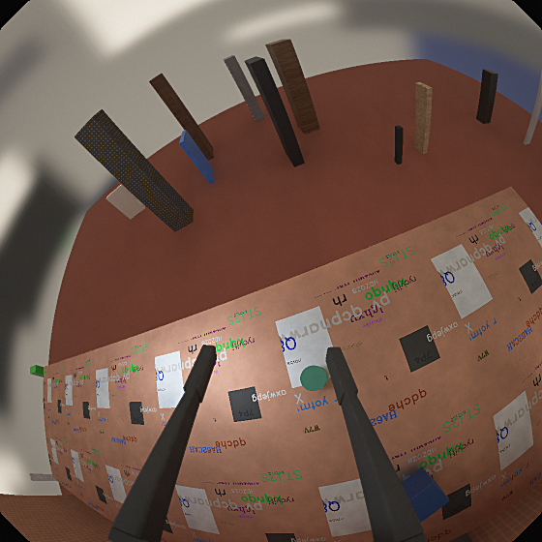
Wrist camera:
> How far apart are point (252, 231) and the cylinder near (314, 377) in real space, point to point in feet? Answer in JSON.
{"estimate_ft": 5.1}
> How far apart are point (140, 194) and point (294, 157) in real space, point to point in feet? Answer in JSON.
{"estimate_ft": 4.6}
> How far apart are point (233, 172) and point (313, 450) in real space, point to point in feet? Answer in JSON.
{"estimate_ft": 8.0}
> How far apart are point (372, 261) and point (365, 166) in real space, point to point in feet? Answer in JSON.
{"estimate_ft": 5.5}
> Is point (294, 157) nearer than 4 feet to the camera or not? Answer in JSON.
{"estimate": false}
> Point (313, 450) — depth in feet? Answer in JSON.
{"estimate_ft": 0.8}
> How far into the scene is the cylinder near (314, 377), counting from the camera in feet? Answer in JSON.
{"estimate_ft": 0.9}
